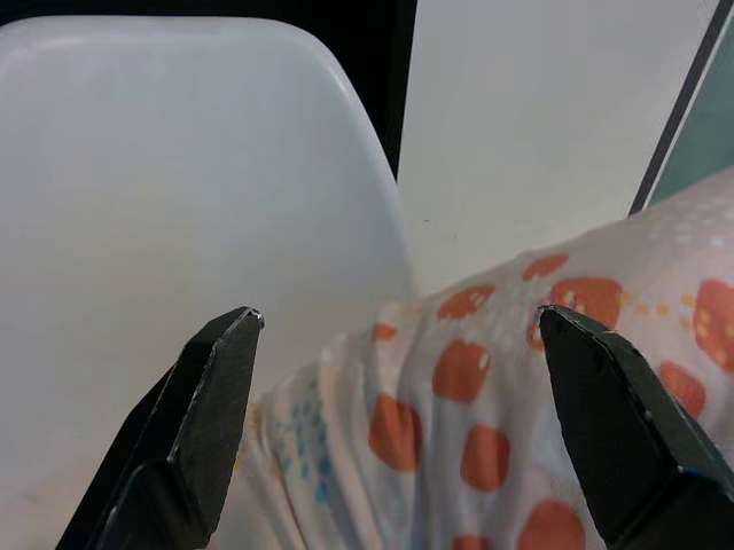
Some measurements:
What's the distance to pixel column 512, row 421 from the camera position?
158 millimetres.
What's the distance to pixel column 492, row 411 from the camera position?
165 millimetres.
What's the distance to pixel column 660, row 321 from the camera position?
164 millimetres.
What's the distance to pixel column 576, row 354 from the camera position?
91 millimetres.
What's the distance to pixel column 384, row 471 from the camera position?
184 millimetres.
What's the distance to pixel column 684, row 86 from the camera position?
986 millimetres.
